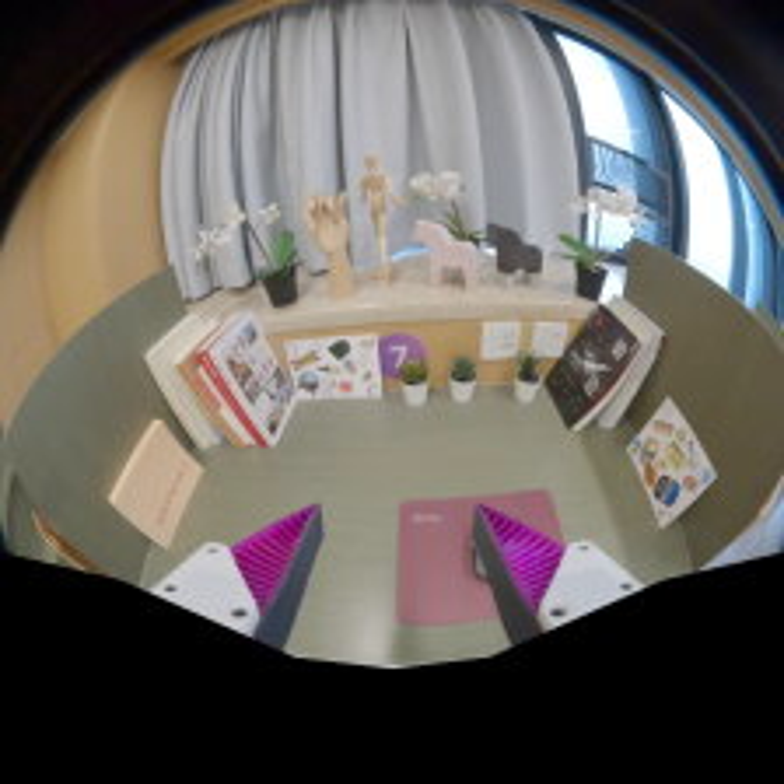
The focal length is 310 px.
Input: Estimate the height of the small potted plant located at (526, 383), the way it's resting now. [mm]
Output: roughly 102 mm
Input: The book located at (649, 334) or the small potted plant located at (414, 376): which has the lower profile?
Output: the small potted plant
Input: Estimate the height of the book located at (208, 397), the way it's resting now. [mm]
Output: roughly 231 mm
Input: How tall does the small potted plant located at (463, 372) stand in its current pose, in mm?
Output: roughly 87 mm
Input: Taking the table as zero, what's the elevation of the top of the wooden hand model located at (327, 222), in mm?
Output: roughly 436 mm
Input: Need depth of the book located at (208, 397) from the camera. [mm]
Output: roughly 529 mm
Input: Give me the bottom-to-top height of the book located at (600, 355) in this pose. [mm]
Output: roughly 207 mm
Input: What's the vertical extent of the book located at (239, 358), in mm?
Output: roughly 235 mm
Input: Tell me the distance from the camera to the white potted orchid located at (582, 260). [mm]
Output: roughly 561 mm
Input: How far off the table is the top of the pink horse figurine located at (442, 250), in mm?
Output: roughly 359 mm
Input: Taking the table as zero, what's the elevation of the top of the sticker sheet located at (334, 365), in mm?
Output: roughly 133 mm
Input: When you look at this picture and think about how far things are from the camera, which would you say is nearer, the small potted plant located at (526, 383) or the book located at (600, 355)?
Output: the book
